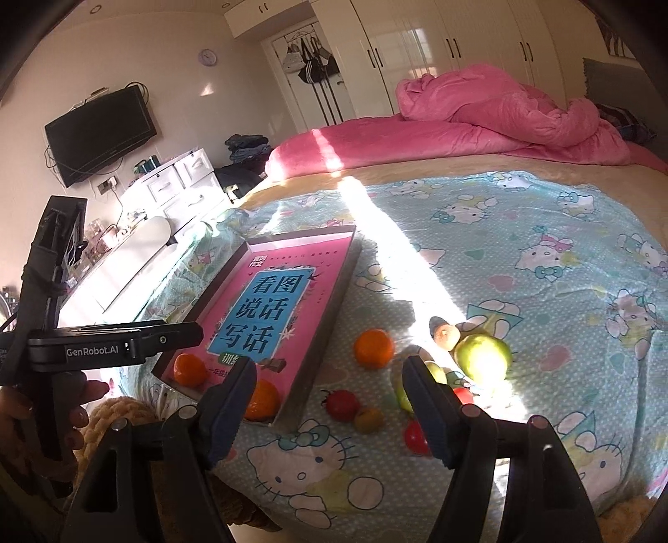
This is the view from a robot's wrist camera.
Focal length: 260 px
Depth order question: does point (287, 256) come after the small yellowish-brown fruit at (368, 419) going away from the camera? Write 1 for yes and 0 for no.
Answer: 1
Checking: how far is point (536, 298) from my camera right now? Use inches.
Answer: 8.6 in
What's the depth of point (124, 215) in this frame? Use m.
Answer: 1.081 m
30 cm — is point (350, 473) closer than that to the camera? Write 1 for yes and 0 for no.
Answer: 1
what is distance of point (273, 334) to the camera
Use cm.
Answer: 30.5 cm
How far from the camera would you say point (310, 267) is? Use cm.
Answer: 38.3 cm
